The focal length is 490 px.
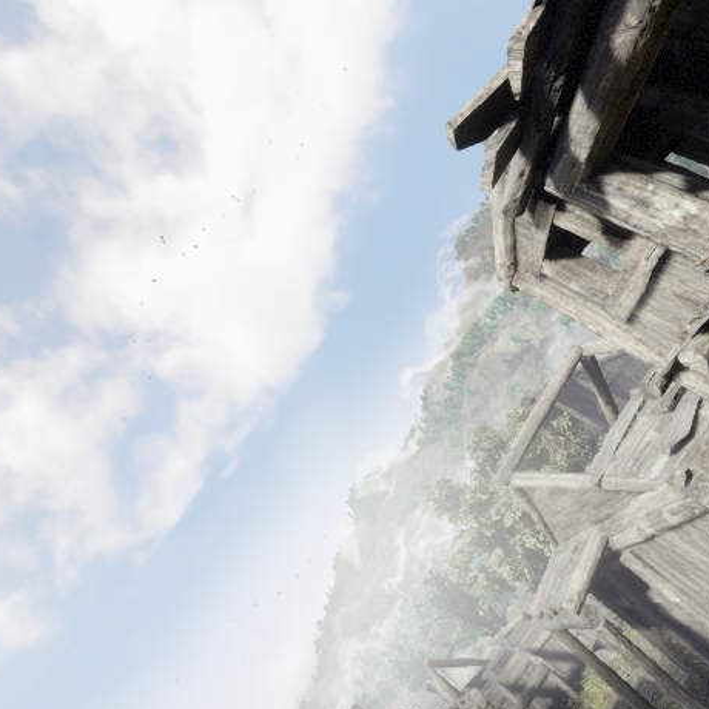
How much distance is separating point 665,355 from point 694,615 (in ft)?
31.6

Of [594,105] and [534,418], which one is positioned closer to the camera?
[594,105]

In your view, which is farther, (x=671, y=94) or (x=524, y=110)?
(x=671, y=94)

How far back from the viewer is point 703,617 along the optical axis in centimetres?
1275

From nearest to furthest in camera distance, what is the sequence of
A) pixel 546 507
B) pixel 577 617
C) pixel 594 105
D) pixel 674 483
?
pixel 594 105
pixel 674 483
pixel 577 617
pixel 546 507

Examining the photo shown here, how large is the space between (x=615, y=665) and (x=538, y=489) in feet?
53.2

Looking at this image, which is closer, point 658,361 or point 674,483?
point 658,361

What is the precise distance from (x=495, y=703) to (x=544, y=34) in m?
31.9

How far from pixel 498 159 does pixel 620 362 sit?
36888 millimetres

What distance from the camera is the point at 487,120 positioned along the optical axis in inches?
214

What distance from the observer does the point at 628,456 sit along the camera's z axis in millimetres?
11872

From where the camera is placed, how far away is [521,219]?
287 inches

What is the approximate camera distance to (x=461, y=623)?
40360mm

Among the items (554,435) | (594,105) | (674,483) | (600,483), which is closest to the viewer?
(594,105)

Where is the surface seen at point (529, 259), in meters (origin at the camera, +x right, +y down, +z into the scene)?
(2.46, -1.31, 7.61)

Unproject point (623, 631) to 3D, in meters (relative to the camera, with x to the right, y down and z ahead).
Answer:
(13.36, 14.07, 25.44)

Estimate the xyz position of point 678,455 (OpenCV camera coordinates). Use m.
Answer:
(6.58, 2.16, 10.86)

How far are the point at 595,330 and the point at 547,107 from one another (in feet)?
11.4

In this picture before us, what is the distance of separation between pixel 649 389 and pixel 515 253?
2663 mm

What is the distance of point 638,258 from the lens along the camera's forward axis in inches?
254

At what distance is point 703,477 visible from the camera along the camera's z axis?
402 inches

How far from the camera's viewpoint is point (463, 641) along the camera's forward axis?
43784 millimetres

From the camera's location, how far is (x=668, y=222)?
5.69m
